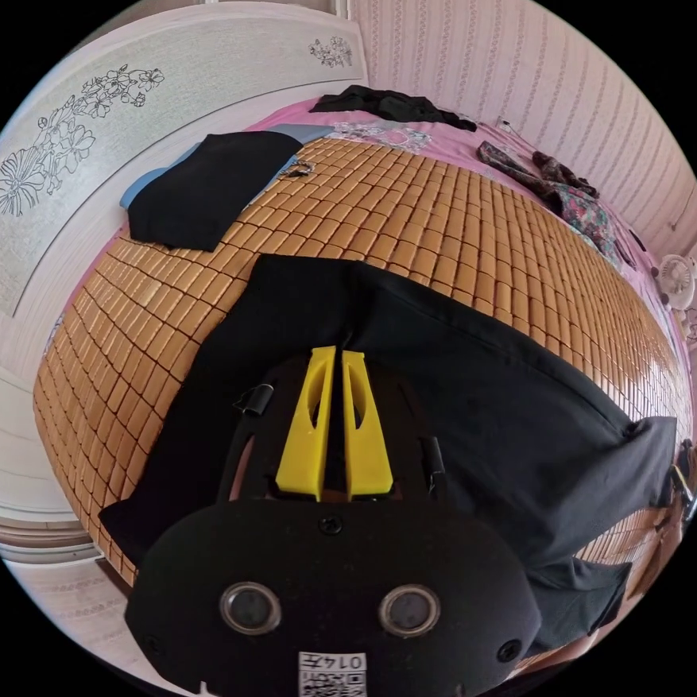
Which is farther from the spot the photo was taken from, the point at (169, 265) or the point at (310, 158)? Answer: The point at (310, 158)
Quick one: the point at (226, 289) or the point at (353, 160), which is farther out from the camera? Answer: The point at (353, 160)
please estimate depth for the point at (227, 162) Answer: About 0.314 m
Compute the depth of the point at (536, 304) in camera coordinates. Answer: About 0.261 m
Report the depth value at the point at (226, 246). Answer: About 0.290 m
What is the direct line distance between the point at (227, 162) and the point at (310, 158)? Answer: About 0.198 m
